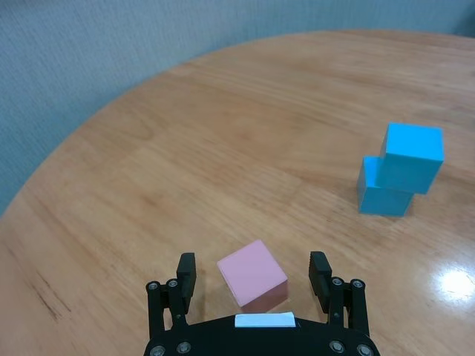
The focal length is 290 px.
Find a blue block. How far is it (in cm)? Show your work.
Pixel: (411, 162)
Endpoints: (406, 190), (416, 125)
Apparent size = √((416 − 406)² + (190 − 125)²) = 66 px
True size ≈ 4.1 cm
Distance from the camera = focal length × true size ÷ apparent size = 290 × 4.1 ÷ 66 = 18.0 cm
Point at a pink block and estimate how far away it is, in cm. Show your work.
Pixel: (254, 277)
Endpoints: (239, 249), (271, 308)
Apparent size = √((271 − 239)² + (308 − 249)²) = 67 px
True size ≈ 4.0 cm
Distance from the camera = focal length × true size ÷ apparent size = 290 × 4.0 ÷ 67 = 17.3 cm
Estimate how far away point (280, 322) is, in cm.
10.3
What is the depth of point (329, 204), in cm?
22.4
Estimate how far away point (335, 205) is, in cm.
22.2
